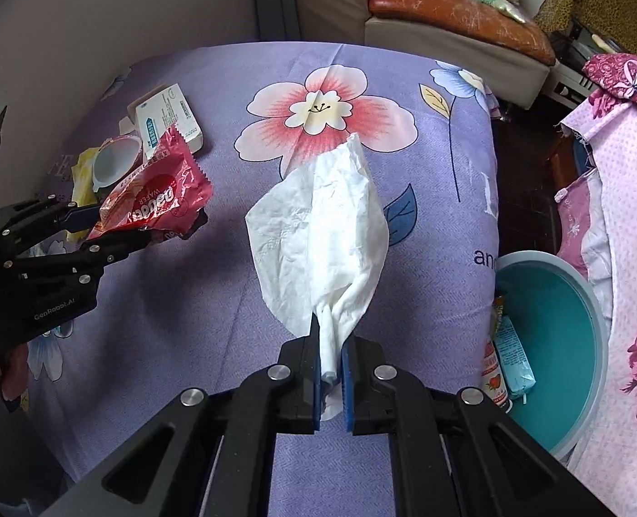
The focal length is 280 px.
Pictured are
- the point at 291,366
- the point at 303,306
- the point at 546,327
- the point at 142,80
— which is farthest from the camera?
the point at 142,80

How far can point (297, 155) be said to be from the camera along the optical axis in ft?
0.722

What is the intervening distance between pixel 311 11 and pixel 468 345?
98.3 centimetres

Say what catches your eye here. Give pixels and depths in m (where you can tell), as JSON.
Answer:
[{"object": "teal bin", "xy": [579, 284]}, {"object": "white tissue", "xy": [321, 234], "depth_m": 0.122}]

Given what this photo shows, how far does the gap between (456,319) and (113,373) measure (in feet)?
0.867

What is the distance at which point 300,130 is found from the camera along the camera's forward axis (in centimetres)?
23.1

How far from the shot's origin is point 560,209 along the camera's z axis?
466 millimetres

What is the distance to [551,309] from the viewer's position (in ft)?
0.832

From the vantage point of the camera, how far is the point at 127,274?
0.653 feet

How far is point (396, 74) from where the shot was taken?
25.3 centimetres

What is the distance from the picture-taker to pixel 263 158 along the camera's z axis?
0.733 feet

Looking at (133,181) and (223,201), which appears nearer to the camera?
(133,181)

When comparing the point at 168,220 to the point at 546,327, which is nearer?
the point at 168,220

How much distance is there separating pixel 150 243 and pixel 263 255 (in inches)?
3.75

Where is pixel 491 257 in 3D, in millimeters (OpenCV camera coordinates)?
(124, 0, 173)

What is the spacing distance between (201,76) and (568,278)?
1.665 ft

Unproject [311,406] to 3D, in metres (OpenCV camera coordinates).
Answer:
(-0.002, 0.040, 0.069)

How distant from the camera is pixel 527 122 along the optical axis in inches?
32.55
